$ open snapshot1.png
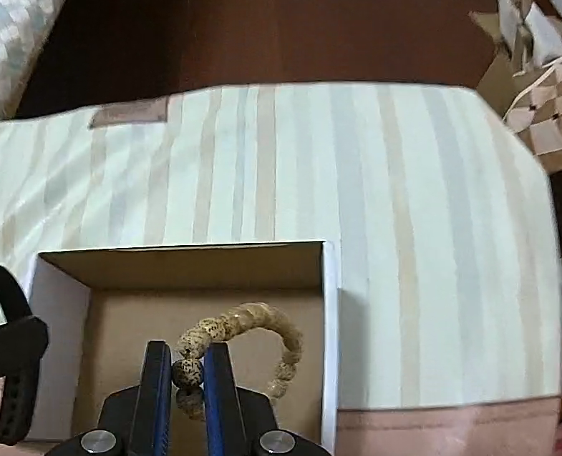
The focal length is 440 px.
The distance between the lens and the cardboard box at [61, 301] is 26.1cm.
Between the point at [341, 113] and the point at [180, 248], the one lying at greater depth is the point at [341, 113].
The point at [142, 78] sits 102.9cm from the camera.
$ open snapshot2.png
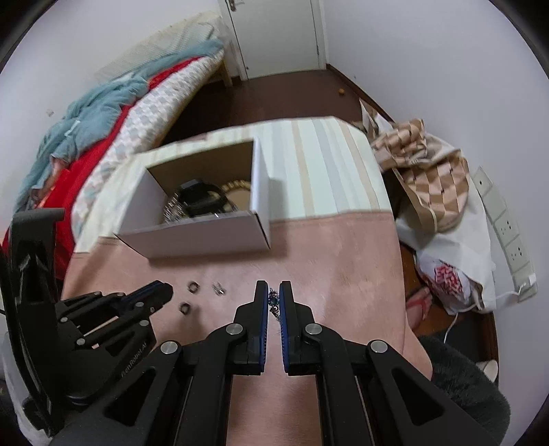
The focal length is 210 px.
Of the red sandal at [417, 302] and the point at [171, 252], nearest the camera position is the point at [171, 252].
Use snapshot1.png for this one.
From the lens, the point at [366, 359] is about 26.0cm away.
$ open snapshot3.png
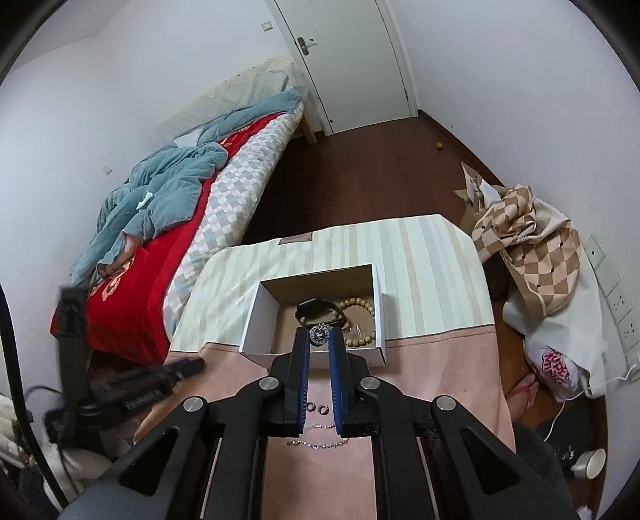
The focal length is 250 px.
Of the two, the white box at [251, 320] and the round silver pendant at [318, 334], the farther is the white box.
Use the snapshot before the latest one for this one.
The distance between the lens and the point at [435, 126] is 59.6cm.
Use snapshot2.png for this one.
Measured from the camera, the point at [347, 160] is 29.0cm away.
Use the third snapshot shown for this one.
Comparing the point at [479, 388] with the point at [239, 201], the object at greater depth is the point at [239, 201].
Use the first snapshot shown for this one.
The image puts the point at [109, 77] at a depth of 104.9cm.
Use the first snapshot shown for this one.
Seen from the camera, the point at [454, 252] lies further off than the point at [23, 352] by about 13.2cm.
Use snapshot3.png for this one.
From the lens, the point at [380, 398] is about 6.6cm away.
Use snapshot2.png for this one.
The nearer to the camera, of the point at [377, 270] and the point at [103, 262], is the point at [377, 270].
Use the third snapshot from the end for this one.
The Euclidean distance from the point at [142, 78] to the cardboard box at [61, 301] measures 90.2cm.
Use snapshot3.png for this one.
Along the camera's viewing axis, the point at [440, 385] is 25.3cm out.
